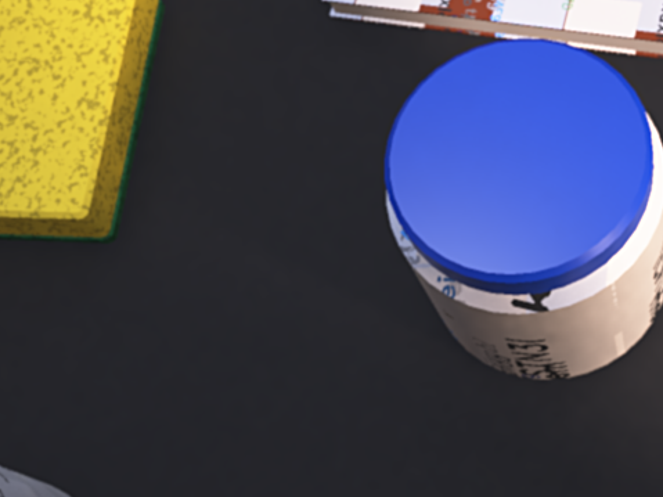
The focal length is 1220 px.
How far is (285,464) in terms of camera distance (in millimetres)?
449

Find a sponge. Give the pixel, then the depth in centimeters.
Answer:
[47,107], 49.8 centimeters

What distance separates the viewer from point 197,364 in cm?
47.3

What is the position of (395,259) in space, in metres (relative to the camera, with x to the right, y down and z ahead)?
(0.024, 0.004, 0.466)

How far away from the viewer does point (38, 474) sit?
474 millimetres

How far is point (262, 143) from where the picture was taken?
500 millimetres

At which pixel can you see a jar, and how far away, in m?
(532, 205), 0.350 m

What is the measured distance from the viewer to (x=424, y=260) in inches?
14.59

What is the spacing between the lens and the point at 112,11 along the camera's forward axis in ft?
1.662

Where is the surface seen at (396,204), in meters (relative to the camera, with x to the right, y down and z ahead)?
(0.019, -0.013, 0.362)

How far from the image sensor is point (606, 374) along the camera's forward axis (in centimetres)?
43.0

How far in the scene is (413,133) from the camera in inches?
14.49
